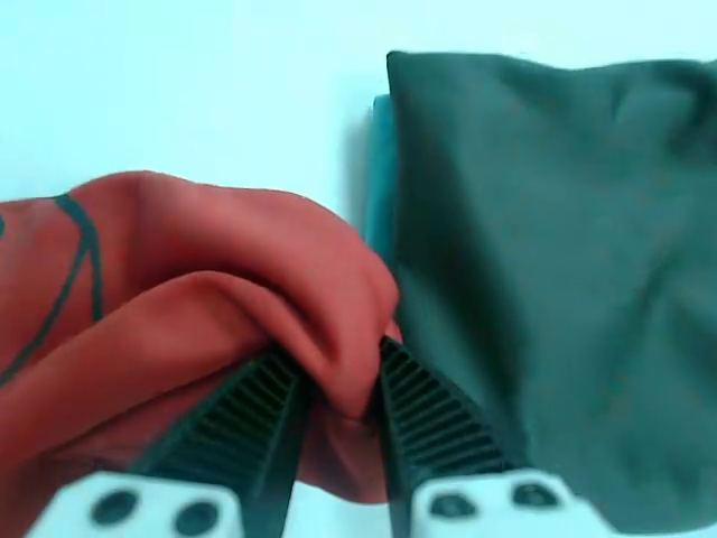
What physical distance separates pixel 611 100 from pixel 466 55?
5.0 centimetres

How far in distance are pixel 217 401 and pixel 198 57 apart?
0.532ft

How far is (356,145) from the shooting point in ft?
0.663

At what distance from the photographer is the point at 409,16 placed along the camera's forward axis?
0.716ft

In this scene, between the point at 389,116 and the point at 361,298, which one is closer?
the point at 361,298

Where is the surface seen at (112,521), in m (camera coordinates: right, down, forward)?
(-0.036, 0.035, 0.070)

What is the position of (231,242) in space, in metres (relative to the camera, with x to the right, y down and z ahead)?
(-0.031, -0.006, 0.114)

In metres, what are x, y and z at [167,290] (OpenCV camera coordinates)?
(-0.046, 0.005, 0.115)

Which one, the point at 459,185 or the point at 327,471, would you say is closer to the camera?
the point at 327,471

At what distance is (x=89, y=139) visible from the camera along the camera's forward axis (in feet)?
0.642

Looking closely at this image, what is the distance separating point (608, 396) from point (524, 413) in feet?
0.085

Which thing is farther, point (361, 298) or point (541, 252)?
point (541, 252)

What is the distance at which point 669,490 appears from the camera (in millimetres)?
130

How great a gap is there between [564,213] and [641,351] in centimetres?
4.5

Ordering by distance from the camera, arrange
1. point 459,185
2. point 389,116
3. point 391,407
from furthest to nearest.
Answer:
1. point 389,116
2. point 459,185
3. point 391,407

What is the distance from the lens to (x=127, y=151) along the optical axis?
0.195 metres

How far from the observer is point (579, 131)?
0.162 metres

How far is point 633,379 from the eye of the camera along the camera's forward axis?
0.140 metres

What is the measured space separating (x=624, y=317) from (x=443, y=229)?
2.24 inches

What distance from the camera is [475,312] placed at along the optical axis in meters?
0.141

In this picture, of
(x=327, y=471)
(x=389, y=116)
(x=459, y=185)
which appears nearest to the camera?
(x=327, y=471)

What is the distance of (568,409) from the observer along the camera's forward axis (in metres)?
0.132

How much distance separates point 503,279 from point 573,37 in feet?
0.463
